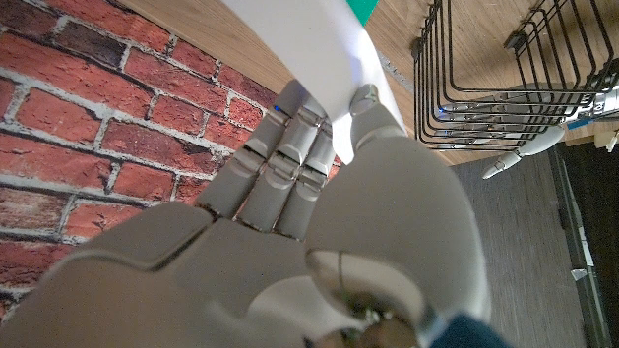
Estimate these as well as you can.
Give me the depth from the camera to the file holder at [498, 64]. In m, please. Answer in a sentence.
Measured from the camera, the file holder at [498, 64] is 0.450 metres away.
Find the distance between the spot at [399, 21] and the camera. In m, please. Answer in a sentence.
The range from the camera to the spot at [399, 21] is 0.402 metres.
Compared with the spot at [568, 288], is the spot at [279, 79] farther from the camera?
no
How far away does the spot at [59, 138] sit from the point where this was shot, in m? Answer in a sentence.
Relative to the camera, the spot at [59, 138] sits at a depth of 0.371 metres.
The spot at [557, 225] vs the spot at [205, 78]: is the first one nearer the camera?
no
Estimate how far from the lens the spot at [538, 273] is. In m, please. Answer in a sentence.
Seen from the camera, the spot at [538, 273] lies at a depth of 1.337 metres.
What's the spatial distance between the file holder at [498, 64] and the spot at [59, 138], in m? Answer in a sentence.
A straight line from the file holder at [498, 64] to the spot at [59, 138] would be 0.814 metres long.
